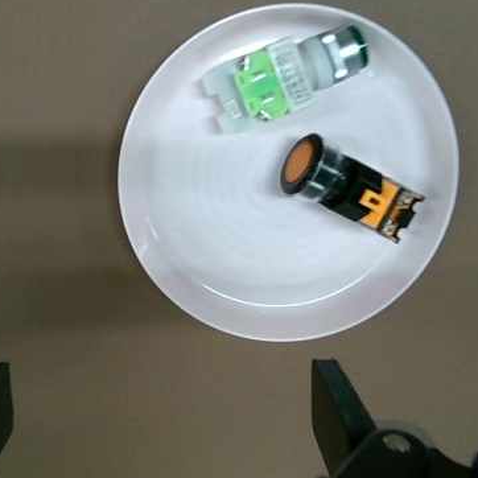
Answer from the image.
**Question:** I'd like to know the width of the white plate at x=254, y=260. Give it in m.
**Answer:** 0.184 meters

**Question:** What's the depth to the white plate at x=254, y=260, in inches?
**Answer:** The camera is 11.7 inches from the white plate at x=254, y=260.

